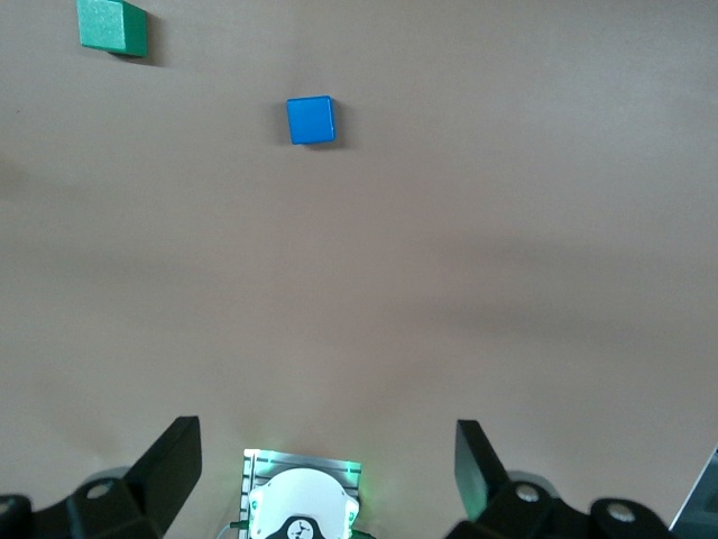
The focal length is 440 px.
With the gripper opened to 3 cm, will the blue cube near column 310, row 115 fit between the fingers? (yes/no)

No.

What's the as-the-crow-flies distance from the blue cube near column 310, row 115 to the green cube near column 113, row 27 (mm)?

About 225 mm.

